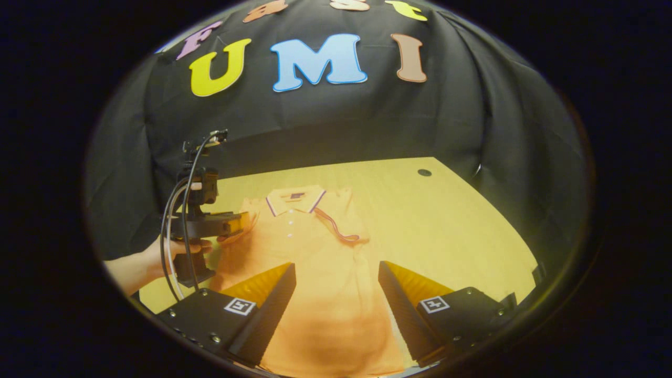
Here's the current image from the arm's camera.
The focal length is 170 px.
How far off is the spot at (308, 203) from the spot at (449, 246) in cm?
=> 36.7 centimetres
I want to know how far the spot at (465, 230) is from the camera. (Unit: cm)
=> 31.8 centimetres
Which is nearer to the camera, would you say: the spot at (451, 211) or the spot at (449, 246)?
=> The spot at (449, 246)
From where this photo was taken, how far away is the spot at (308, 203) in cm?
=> 43.3 centimetres
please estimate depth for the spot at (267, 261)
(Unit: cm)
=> 29.5 centimetres
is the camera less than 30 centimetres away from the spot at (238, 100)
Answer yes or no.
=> No
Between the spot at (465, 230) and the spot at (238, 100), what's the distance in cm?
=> 87.6 centimetres
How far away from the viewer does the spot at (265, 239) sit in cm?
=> 34.3 centimetres
